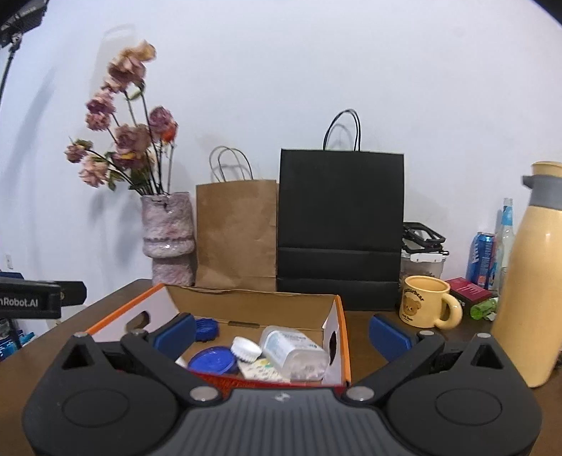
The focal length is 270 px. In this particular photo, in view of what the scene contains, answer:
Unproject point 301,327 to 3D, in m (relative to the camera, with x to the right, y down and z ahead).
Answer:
(0.035, 0.175, 0.446)

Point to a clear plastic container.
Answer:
(293, 352)

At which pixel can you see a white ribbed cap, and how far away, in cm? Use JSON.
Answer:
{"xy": [245, 349], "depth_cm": 32.4}

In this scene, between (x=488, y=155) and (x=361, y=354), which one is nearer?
(x=361, y=354)

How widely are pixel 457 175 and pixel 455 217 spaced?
112 mm

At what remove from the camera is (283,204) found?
1.756ft

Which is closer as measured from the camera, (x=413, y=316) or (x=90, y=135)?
(x=413, y=316)

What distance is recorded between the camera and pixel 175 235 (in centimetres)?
58.2

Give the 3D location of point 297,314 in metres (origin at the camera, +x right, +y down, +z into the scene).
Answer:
(0.029, 0.151, 0.444)

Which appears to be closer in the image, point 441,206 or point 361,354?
point 361,354

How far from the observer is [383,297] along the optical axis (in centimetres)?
51.5

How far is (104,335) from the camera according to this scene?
290mm

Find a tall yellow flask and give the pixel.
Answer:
(532, 280)

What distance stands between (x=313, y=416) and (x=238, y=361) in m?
0.31

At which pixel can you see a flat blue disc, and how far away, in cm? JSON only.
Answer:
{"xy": [212, 359], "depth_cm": 30.8}

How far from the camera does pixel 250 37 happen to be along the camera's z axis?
595 millimetres

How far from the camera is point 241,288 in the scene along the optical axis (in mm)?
593

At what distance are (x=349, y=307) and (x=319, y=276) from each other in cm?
9.3

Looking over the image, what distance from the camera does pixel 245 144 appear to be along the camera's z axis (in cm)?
64.0

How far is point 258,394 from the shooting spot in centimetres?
5.3

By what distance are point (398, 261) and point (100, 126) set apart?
0.76 metres
